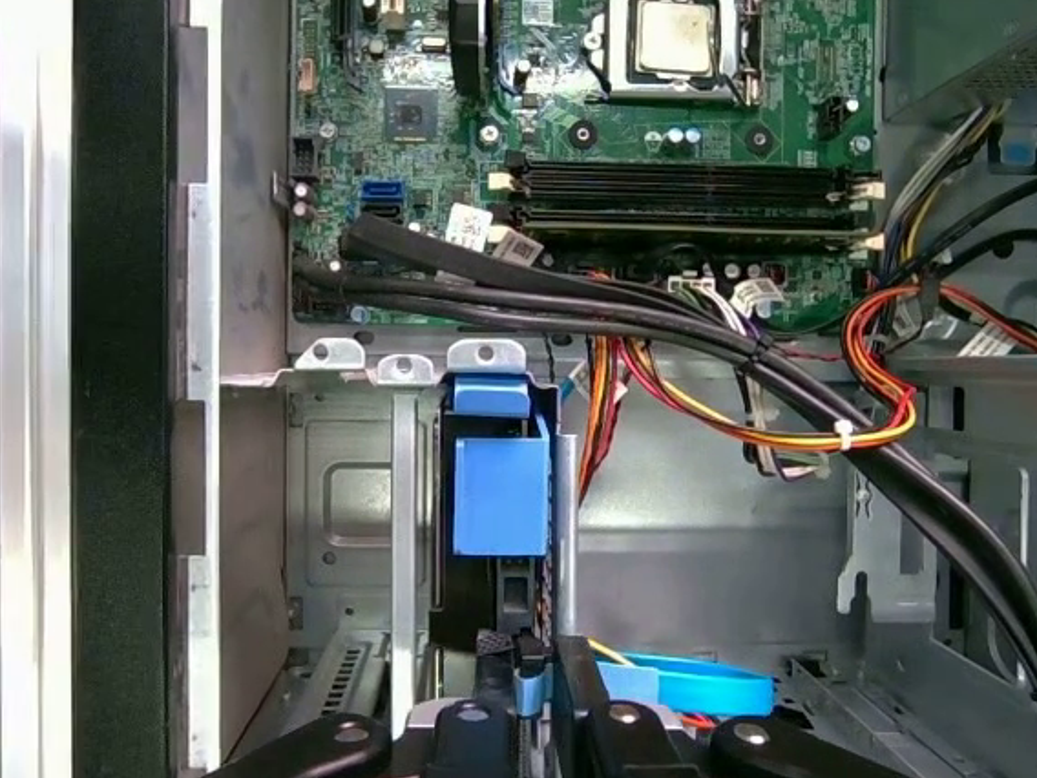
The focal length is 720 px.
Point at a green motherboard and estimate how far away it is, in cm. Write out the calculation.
Pixel: (380, 112)
Opposite edges: (293, 95), (871, 95)
Apparent size = 871 - 293 = 578 px
Actual size ≈ 24.4 cm
Depth = focal length · actual size / apparent size = 720 · 24.4 / 578 = 30.4 cm
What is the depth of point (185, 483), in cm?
14.6
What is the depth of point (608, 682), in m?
0.151
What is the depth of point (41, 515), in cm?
31.2
